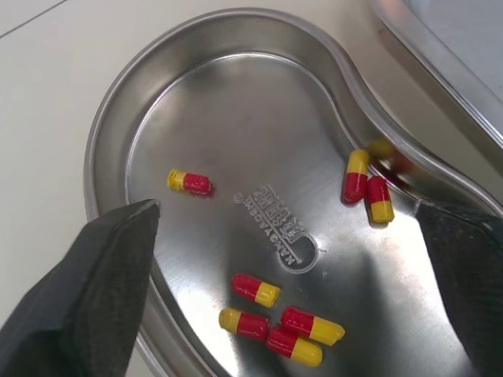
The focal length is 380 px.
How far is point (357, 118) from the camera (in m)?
0.140
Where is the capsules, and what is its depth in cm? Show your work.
Location: (256, 288)
Opposite edges: (232, 280), (277, 299)
Size in pixels = √((277 - 232)² + (299 - 280)²) = 49 px
Real size ≈ 1.8 cm
Depth = focal length · real size / size in pixels = 380 · 1.8 / 49 = 14.0 cm
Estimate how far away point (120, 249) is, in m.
0.073
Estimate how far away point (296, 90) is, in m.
0.162
